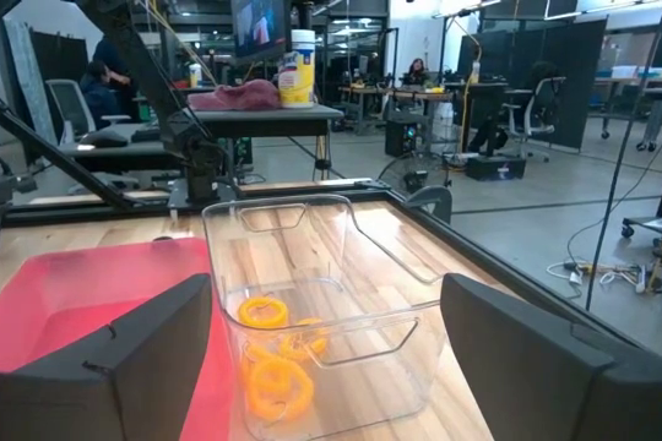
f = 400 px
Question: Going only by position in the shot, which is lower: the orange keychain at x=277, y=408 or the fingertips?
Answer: the orange keychain at x=277, y=408

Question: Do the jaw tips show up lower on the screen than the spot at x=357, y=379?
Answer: no

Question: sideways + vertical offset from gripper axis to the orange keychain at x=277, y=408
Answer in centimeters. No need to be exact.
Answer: 2 to the left; 16 down

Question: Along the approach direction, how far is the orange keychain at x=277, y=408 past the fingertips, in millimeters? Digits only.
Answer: 116

